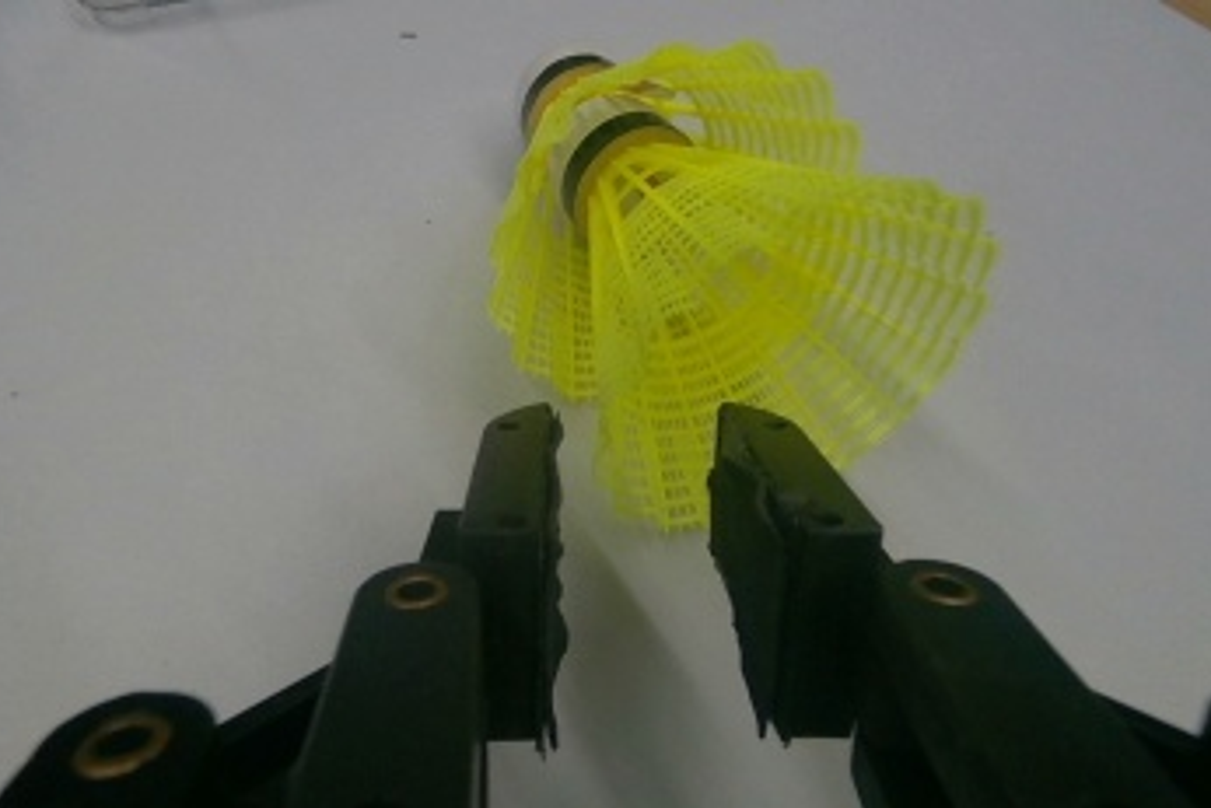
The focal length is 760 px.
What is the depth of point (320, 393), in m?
0.139
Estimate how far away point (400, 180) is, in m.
0.171
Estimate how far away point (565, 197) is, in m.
0.132
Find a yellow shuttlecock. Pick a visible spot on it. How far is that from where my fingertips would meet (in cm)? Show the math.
Where the fingertips would meet: at (633, 464), depth ~ 11.2 cm
Yellow shuttlecock: at (670, 257), depth ~ 11.6 cm
Ahead = object depth - fingertip depth = 11.6 - 11.2 = 0.4 cm
Right of the fingertips ~ 0.6 cm
Down from the fingertips ~ -3.1 cm
Total distance = sqrt(ahead**2 + right**2 + down**2) = sqrt(0.4**2 + 0.6**2 + (-3.1)**2) = 3.2 cm
